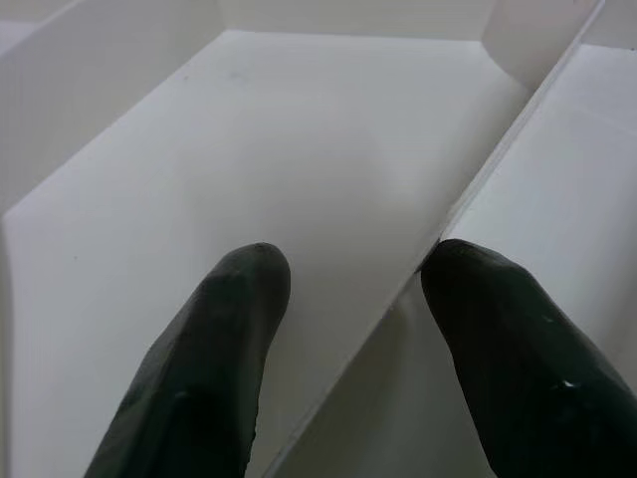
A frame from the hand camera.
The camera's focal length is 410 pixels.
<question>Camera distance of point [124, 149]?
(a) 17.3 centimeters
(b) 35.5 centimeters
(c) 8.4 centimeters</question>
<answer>(a)</answer>
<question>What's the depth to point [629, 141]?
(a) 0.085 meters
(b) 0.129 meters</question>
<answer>(b)</answer>
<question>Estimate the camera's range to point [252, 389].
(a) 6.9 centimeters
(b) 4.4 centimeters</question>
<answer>(a)</answer>
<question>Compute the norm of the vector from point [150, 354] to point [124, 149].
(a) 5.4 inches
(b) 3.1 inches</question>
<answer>(a)</answer>
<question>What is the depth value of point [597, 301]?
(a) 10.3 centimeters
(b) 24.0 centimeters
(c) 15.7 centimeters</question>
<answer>(a)</answer>
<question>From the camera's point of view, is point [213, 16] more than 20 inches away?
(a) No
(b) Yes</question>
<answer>(a)</answer>
